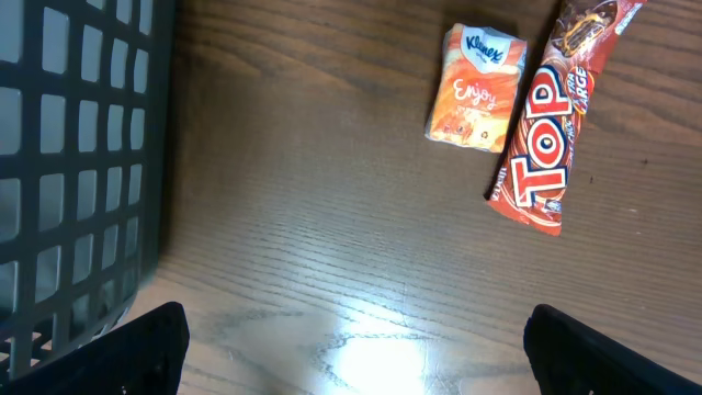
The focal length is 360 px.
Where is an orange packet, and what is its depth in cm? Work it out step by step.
Pixel: (484, 53)
Opposite edges: (465, 146), (489, 27)
Size in pixels = sqrt((489 - 465)^2 + (146 - 27)^2) = 121 px
Real size ≈ 7.6 cm
Distance = focal length * real size / size in pixels = 360 * 7.6 / 121 = 22.6 cm
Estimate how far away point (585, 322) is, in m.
0.274
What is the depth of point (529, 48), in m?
0.250
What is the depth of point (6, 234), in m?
0.146
